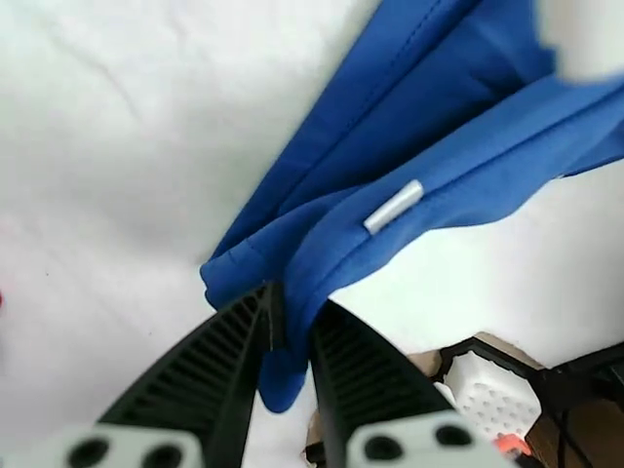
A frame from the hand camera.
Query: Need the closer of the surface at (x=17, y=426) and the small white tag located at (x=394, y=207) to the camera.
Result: small white tag located at (x=394, y=207)
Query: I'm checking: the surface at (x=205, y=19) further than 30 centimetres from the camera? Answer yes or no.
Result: no
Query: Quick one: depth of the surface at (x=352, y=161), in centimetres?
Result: 14.8
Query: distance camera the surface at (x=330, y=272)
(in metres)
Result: 0.122
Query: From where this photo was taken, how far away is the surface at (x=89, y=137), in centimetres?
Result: 14.5
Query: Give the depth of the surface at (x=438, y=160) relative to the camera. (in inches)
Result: 4.7
